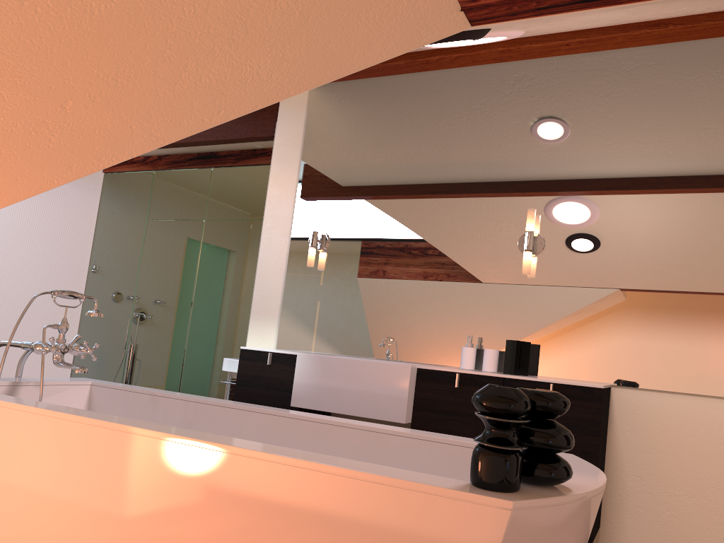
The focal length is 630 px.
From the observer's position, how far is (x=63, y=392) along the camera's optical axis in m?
2.54

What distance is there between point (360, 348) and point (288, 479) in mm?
2129

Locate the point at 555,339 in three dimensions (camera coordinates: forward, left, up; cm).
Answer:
(305, -94, -21)

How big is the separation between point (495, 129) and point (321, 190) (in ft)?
3.53

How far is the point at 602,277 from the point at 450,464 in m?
1.50

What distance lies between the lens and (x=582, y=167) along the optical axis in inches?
123

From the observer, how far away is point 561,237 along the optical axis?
122 inches

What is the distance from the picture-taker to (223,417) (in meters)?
2.33

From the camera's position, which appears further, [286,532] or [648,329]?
[648,329]

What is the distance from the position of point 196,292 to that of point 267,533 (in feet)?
14.0

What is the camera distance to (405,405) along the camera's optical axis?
9.44ft

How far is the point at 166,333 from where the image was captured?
552 centimetres

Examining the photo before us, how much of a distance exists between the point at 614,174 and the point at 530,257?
1.85ft

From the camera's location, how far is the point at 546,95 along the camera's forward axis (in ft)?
10.7

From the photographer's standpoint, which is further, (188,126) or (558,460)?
(558,460)

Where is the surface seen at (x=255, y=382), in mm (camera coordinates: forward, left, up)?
(3345, 568, -461)

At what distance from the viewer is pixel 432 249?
3.40m

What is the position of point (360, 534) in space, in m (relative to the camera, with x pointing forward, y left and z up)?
(1.30, 0.00, -0.49)

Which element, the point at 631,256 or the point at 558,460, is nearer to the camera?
the point at 558,460

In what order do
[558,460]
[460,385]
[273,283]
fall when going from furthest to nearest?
[273,283] > [460,385] > [558,460]

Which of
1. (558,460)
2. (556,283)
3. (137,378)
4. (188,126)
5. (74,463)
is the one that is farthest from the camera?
(137,378)

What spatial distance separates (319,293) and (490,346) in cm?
105

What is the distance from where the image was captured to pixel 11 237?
536 centimetres
